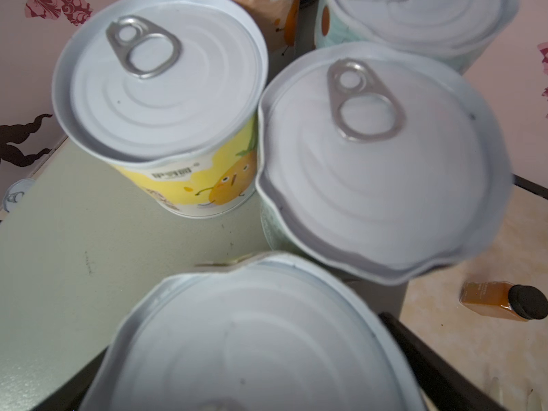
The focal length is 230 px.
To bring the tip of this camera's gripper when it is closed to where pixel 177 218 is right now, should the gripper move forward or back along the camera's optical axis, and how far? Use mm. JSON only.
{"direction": "forward", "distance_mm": 30}

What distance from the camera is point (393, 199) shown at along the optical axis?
0.218 ft

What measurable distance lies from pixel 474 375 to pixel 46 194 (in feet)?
2.02

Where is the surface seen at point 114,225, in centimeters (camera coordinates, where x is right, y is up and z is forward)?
(-8.8, -1.0, 12.4)

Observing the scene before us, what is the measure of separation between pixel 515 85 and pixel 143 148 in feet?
2.02

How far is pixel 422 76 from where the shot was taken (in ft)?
0.26

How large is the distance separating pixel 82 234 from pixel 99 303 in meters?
0.04

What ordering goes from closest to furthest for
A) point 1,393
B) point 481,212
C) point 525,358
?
point 481,212 < point 1,393 < point 525,358

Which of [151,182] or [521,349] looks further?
[521,349]

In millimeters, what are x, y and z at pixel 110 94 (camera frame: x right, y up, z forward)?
(-58, 37, 78)

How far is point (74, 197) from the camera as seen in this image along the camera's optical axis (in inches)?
5.02

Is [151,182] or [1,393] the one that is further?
[1,393]

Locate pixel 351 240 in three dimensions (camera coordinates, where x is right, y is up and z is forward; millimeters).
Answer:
(21, -9, 63)

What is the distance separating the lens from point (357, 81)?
0.08m

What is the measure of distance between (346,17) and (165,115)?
75 mm

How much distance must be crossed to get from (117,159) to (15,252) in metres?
0.11

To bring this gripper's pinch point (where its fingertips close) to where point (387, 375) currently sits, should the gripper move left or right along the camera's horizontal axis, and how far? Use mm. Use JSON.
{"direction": "right", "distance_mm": 34}

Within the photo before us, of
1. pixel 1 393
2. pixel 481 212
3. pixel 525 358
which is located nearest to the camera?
pixel 481 212

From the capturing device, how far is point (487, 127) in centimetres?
7.3

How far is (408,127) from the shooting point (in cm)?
7.3

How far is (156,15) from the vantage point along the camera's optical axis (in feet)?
0.29

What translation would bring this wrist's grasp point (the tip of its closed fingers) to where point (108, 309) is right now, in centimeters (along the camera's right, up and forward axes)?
(-7.6, -0.2, 1.6)

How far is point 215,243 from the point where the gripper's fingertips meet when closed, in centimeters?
4.6

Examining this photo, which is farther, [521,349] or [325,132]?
[521,349]

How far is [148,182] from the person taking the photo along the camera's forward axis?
0.268 feet

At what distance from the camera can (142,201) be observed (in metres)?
0.13

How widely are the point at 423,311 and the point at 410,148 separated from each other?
479 millimetres
